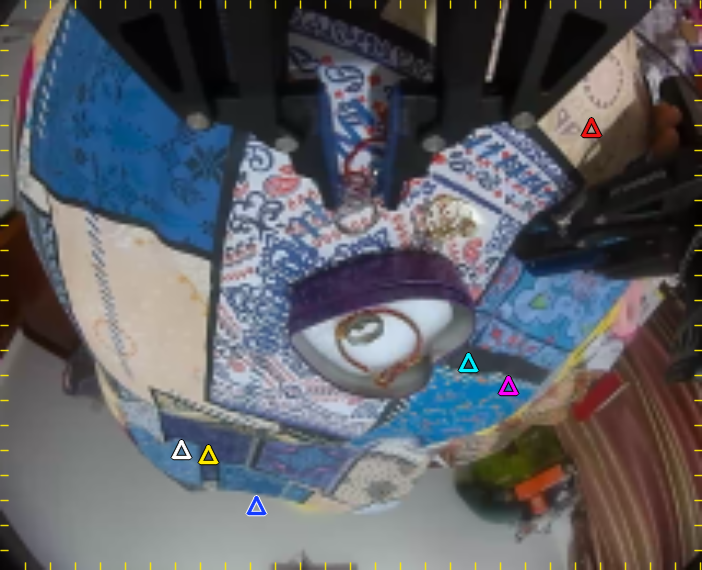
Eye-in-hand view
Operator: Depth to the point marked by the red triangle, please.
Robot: Looking through the camera, the point marked by the red triangle is about 92 millimetres away.
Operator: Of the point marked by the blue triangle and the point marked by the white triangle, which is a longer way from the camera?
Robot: Of the point marked by the blue triangle and the point marked by the white triangle, the one sitting further away is the point marked by the blue triangle.
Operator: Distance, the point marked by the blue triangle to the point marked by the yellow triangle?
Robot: The 3D distance between the point marked by the blue triangle and the point marked by the yellow triangle comes to 864 millimetres.
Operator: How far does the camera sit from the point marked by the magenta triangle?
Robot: The camera is separated from the point marked by the magenta triangle by 259 millimetres.
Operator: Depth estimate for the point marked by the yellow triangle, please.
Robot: From the lens, the point marked by the yellow triangle is about 535 millimetres away.
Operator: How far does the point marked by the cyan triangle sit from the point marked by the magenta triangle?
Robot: Taking depth into account, the point marked by the magenta triangle and the point marked by the cyan triangle are 79 millimetres apart.
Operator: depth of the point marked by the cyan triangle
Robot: Relative to the camera, the point marked by the cyan triangle sits at a depth of 230 millimetres.
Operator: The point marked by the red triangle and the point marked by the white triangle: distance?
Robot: The point marked by the red triangle and the point marked by the white triangle sit about 802 millimetres from each other.
